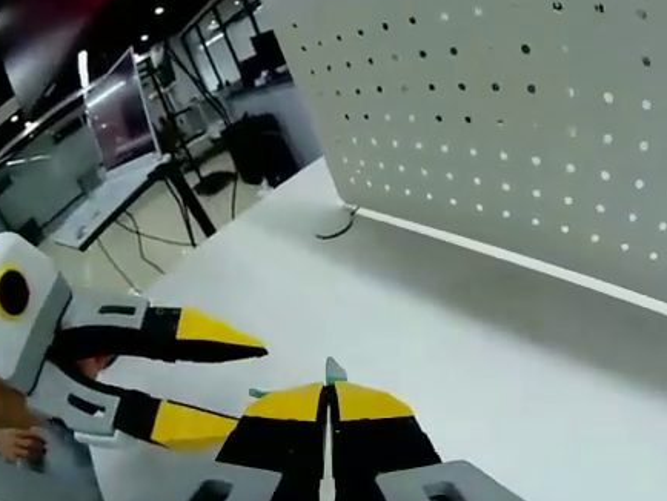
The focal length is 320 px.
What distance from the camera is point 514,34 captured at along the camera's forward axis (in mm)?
137

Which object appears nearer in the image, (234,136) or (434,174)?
(434,174)

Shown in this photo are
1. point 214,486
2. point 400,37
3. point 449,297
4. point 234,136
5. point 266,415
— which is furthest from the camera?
point 234,136

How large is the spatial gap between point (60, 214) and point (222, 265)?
6119 millimetres

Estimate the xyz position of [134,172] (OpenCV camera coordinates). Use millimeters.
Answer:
(-437, -166, 604)

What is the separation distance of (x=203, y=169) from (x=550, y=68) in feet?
13.383

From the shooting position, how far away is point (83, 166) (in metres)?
4.379

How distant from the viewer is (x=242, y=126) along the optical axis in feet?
7.698

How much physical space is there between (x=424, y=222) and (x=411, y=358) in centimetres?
14.5

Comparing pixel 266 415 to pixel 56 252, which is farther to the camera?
pixel 56 252

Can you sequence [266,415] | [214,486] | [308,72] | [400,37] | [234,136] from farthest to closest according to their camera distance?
[234,136]
[308,72]
[400,37]
[266,415]
[214,486]

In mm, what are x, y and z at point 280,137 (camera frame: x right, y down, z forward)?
(-410, -873, 2390)

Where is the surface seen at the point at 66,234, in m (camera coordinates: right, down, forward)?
(-0.567, -0.025, 0.521)

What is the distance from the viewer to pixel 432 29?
17.4 centimetres

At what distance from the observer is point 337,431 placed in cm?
7.5

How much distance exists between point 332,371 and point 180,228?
9.340 feet

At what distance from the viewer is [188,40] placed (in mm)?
4552

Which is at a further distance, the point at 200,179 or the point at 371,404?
the point at 200,179

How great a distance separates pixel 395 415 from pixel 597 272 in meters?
0.218

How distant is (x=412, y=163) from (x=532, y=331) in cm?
17.4

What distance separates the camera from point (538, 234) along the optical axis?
0.220m

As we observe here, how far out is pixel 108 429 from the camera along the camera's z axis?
10.8cm

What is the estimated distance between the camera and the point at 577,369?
16.4 cm
